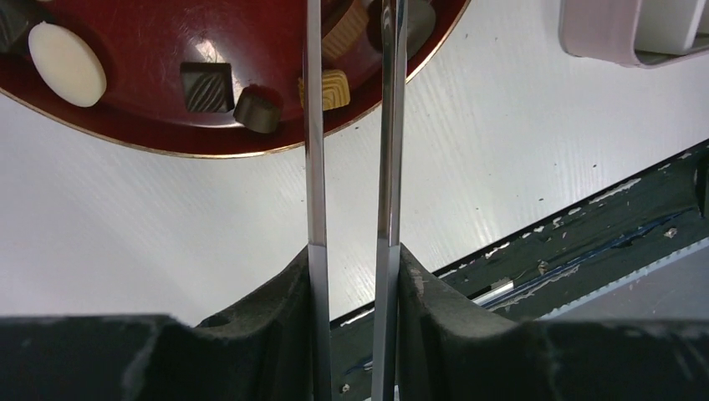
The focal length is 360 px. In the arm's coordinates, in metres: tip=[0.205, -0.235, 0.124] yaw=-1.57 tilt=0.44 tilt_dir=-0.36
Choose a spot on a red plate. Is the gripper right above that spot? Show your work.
Red plate: at (144, 35)
Spot straight below the gripper: (329, 153)
Error right in the image ~ -0.098 m
Error up in the image ~ 0.076 m
Image right, in the arm's axes = (cos(yaw), sin(yaw)) = (cos(-1.57), sin(-1.57)) = (0.001, -1.000)
Image up, in the arm's axes = (-sin(yaw), cos(yaw)) = (1.000, 0.001)
Move = error right * image right + error up * image up = -0.098 * (0.001, -1.000) + 0.076 * (1.000, 0.001) = (0.076, 0.098) m
Goal = tip + move = (0.205, -0.235) + (0.076, 0.098) = (0.281, -0.137) m
Length of the move = sqrt(0.076**2 + 0.098**2) = 0.124 m
Lined up (within 0.02 m)? 0.124 >= 0.02, so no
